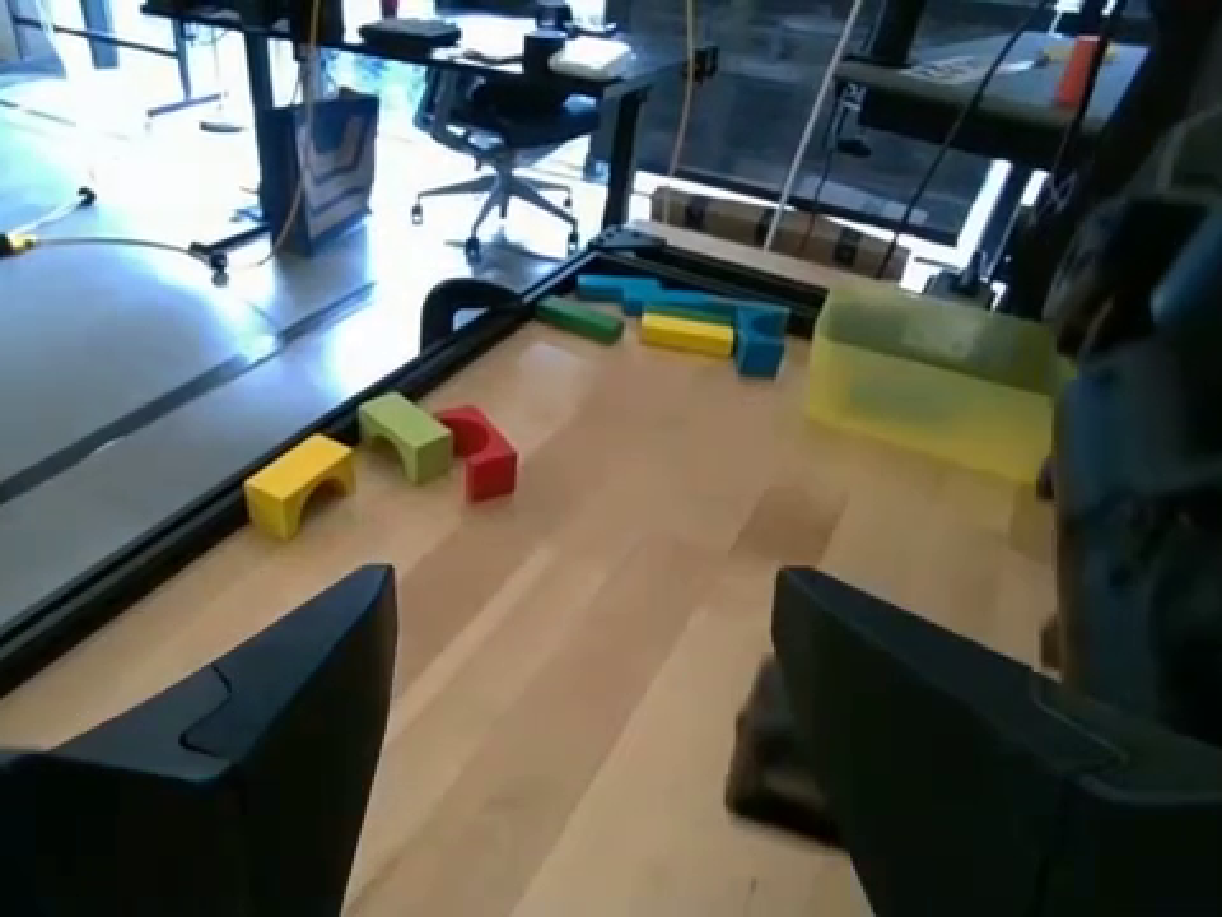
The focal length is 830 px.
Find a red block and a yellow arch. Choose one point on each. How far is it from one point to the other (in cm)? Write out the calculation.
Red block: pixel (482, 452), depth ≈ 49.8 cm
Yellow arch: pixel (296, 485), depth ≈ 45.7 cm
Offset across the image ≈ 10.4 cm
Depth offset = 49.8 − 45.7 = 4.1 cm
Total distance = √(offset across the image² + depth offset²) = √(10.4² + 4.1²) = 11.2 cm
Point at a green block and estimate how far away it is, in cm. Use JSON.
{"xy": [408, 436], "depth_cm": 50.6}
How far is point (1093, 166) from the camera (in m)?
0.50
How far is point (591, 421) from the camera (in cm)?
58.2
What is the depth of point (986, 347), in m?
0.63
